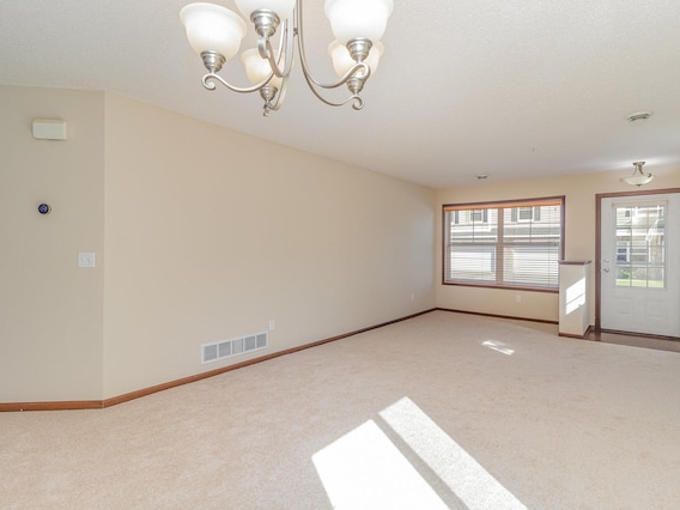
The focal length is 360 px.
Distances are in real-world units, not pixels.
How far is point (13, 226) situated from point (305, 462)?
275 cm

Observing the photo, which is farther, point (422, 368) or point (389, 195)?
point (389, 195)

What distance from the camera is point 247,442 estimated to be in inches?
89.1

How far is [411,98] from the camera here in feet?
9.17

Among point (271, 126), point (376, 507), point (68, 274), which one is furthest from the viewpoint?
point (271, 126)

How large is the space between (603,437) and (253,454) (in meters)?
2.28

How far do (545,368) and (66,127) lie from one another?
4847 millimetres

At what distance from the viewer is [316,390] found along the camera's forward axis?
3.09 meters

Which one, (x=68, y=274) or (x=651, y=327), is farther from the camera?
(x=651, y=327)

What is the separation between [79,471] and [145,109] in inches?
103

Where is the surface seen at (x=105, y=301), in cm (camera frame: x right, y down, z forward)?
(-184, 36, 275)

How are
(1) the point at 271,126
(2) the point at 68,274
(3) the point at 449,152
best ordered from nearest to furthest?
(2) the point at 68,274 → (1) the point at 271,126 → (3) the point at 449,152

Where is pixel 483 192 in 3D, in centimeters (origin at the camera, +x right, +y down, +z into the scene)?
(258, -114, 651)

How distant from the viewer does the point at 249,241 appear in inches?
147

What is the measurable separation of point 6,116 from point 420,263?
18.9ft

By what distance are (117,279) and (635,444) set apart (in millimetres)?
3833

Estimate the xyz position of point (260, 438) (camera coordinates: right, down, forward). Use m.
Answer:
(-0.52, 1.20, 2.31)

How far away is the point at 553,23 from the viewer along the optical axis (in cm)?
188

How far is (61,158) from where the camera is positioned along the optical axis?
2696 mm

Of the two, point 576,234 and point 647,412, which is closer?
point 647,412

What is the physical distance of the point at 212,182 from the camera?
3.39m

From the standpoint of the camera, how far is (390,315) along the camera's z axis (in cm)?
583

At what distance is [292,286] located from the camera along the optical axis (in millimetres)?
4201
